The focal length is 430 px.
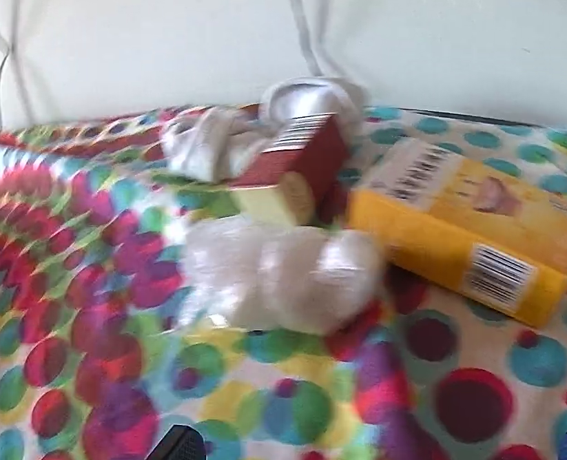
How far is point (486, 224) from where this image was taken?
0.460ft

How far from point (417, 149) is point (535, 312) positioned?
0.284 feet

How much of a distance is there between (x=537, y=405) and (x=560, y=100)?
24.8cm

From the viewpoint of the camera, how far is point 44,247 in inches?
9.83

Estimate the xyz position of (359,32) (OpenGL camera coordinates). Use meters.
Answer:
(0.048, 0.151, -0.293)

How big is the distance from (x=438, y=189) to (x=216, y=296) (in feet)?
0.299

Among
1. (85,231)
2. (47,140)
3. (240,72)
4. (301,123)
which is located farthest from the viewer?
(47,140)

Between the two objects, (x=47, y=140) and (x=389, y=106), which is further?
(x=47, y=140)

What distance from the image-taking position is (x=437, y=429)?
11.8 cm

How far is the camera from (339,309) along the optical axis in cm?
13.3

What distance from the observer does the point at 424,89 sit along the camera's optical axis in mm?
302

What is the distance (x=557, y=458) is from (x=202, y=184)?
0.227 metres

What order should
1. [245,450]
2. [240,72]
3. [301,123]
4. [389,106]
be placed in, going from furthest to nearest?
[240,72] → [389,106] → [301,123] → [245,450]

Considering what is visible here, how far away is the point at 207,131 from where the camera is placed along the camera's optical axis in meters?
0.243

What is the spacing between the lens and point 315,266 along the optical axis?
13.8cm

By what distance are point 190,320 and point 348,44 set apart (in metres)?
0.234

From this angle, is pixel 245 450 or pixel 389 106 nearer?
pixel 245 450

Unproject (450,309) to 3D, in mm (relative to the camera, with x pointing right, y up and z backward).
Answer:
(65, -30, -155)

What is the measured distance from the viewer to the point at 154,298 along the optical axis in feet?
0.629

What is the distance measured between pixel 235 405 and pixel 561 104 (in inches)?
11.81

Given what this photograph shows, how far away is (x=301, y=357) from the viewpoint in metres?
0.152

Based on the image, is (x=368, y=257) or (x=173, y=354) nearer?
(x=368, y=257)

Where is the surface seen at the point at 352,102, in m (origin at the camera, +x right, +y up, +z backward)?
(0.036, 0.073, -0.233)
